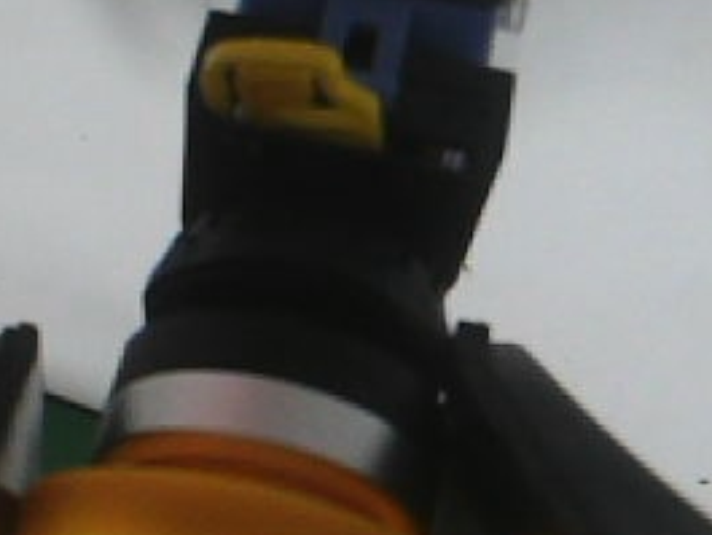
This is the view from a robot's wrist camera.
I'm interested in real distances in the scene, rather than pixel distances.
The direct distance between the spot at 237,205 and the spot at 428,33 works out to 2.4 cm.
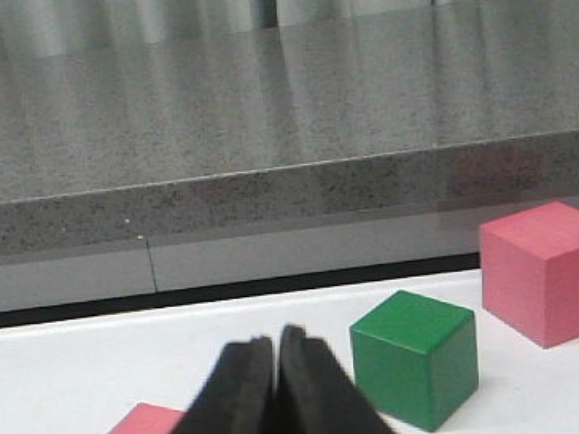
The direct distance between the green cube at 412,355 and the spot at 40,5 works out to 88.7 cm.
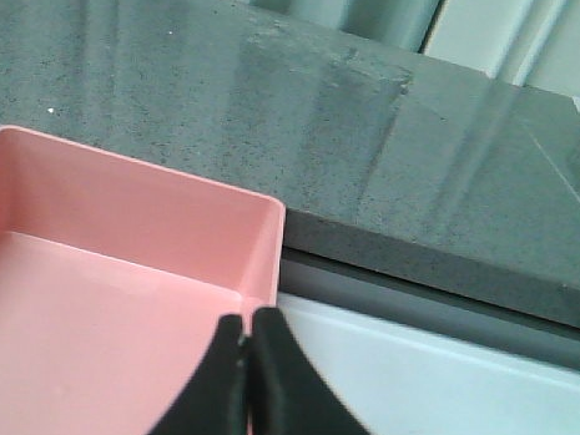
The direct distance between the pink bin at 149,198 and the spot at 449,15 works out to 76.4 cm.
